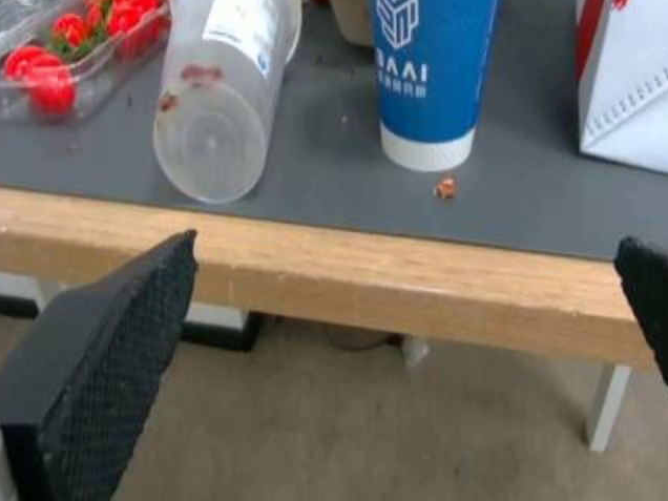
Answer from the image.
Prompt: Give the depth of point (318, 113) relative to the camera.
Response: 354 mm

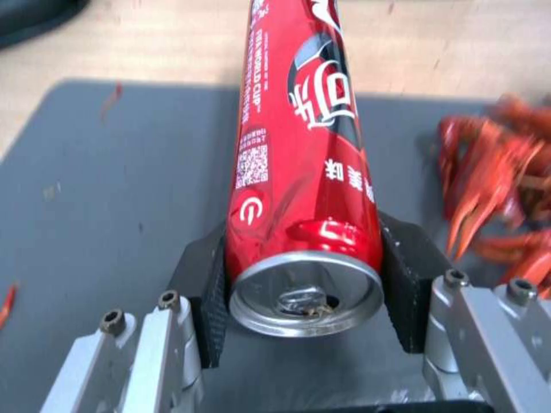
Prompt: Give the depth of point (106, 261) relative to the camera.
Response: 165 mm

